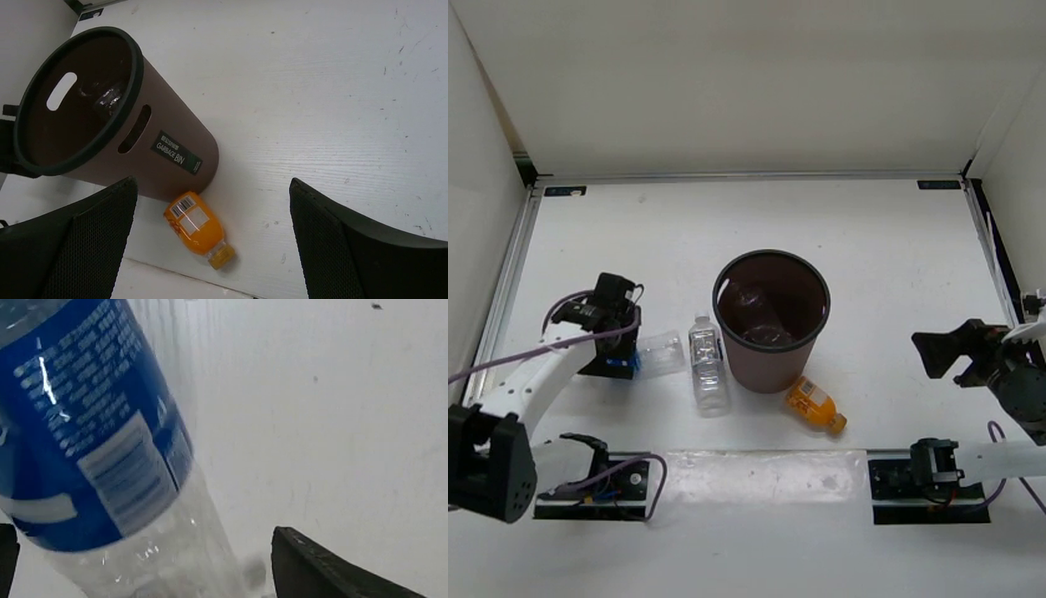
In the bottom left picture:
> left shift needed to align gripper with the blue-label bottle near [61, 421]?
Yes
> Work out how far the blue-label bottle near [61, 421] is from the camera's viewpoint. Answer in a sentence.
That's 4.4 inches.
